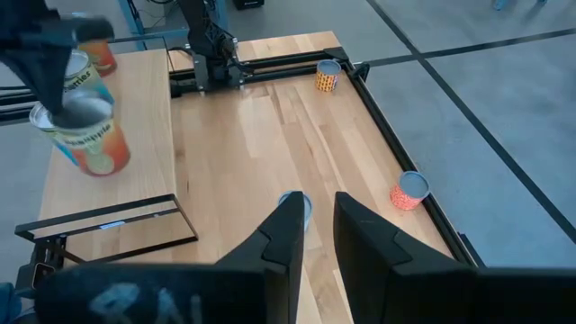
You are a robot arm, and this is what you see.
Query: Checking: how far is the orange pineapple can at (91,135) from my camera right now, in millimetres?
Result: 351 millimetres
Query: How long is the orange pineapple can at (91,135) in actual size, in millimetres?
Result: 119 millimetres
